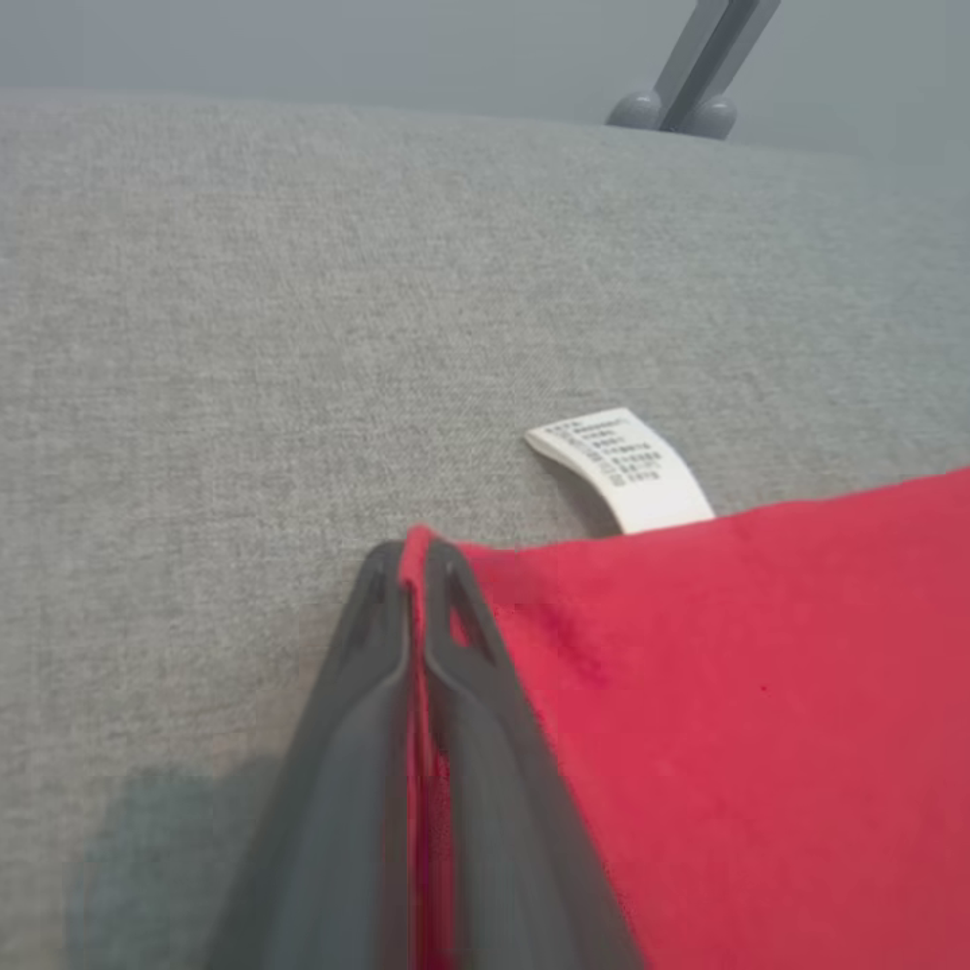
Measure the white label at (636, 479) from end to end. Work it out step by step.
True span ≈ 3.1 cm
Edges: (570, 418), (685, 524)
Apparent span = √((685 - 570)² + (524 - 418)²) = 156 px
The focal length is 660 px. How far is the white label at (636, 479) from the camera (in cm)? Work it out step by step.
Distance = focal length × true span / apparent span = 660 × 3.1 / 156 = 13.1 cm
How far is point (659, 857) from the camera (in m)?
0.09
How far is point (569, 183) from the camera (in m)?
0.20
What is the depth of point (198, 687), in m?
0.09
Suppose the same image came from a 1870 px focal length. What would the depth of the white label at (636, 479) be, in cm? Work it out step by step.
Distance = focal length × true span / apparent span = 1870 × 3.1 / 156 = 37.2 cm
